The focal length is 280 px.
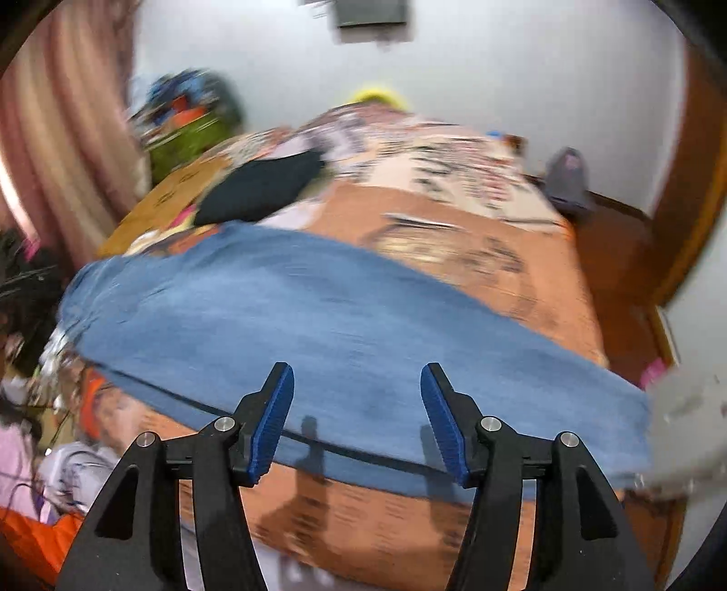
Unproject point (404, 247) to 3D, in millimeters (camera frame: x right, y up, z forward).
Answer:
(60, 69, 336)

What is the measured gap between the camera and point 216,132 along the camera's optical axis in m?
1.432

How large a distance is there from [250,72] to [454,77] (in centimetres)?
121.9

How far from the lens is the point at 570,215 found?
118.3cm

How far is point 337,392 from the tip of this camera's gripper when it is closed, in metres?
0.050

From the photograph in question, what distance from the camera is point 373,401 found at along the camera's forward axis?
171 millimetres

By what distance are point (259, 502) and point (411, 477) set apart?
0.096 meters

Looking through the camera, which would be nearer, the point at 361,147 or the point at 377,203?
the point at 377,203

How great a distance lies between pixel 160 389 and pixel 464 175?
0.540 meters

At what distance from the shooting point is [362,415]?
0.164 meters

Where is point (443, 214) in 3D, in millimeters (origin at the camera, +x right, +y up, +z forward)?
(136, 137, 405)

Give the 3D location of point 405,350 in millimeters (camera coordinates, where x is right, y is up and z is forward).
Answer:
(37, -34, 201)

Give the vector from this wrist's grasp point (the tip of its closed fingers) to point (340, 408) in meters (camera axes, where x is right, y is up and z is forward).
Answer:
(-0.010, -0.028, 0.037)

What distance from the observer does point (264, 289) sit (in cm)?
24.4

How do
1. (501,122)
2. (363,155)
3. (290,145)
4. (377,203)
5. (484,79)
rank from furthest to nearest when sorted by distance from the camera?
(501,122), (484,79), (290,145), (363,155), (377,203)

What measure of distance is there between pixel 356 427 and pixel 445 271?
21.6 centimetres

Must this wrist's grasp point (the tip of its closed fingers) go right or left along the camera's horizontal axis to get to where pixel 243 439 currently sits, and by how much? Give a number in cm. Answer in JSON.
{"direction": "left", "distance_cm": 3.3}

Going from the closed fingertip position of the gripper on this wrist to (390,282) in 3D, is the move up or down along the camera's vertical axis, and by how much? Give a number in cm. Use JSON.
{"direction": "up", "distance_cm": 5.6}

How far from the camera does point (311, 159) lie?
0.508 metres

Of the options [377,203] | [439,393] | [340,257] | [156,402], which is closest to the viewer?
[439,393]

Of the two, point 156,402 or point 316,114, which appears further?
point 316,114

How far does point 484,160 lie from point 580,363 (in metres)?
0.463

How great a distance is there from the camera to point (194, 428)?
0.160 meters

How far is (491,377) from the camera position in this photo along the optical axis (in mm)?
198

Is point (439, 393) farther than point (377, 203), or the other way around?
point (377, 203)

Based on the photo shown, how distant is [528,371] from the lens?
202 mm

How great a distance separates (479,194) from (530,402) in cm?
37.1
